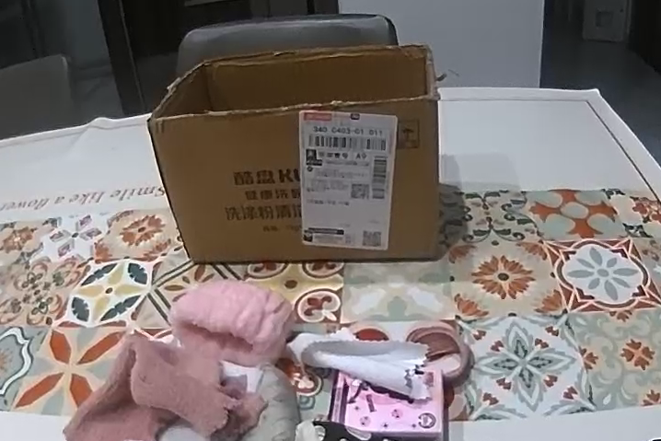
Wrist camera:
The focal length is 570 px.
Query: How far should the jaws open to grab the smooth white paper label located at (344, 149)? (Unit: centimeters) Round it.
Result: 7 cm.
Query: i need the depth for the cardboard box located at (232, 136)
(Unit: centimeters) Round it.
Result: 42 cm.
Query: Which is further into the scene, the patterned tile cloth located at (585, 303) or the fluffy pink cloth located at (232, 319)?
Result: The patterned tile cloth.
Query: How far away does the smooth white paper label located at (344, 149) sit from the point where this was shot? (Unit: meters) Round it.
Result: 0.42 m.
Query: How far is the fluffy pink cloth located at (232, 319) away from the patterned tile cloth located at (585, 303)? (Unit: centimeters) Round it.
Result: 27 cm.
